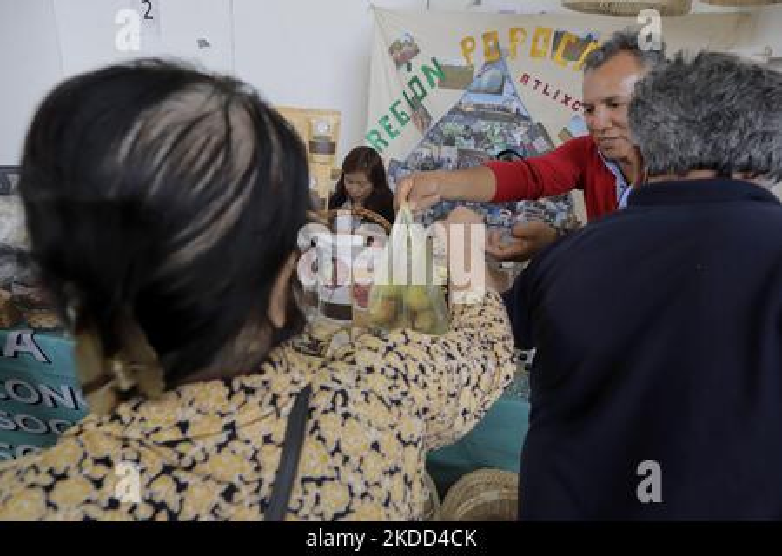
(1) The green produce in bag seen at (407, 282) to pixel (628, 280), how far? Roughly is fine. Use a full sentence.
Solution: The vector from the green produce in bag seen at (407, 282) to pixel (628, 280) has a length of 14 inches.
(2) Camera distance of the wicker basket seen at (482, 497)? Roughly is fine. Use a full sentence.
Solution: Looking through the camera, the wicker basket seen at (482, 497) is about 55 inches away.
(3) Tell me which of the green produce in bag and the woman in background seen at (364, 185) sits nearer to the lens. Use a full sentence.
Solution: Looking at the green produce in bag and the woman in background seen at (364, 185), the camera sits closer to the green produce in bag.
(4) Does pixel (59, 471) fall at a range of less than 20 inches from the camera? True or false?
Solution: false
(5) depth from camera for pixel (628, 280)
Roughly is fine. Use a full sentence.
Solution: The depth at pixel (628, 280) is 41 inches.
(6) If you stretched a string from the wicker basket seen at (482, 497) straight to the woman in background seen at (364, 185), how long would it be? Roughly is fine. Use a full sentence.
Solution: The direct distance between the wicker basket seen at (482, 497) and the woman in background seen at (364, 185) works out to 51 inches.
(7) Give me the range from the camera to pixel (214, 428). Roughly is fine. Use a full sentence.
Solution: The camera sees pixel (214, 428) at a depth of 34 inches.
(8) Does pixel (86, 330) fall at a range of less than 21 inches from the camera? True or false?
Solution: false
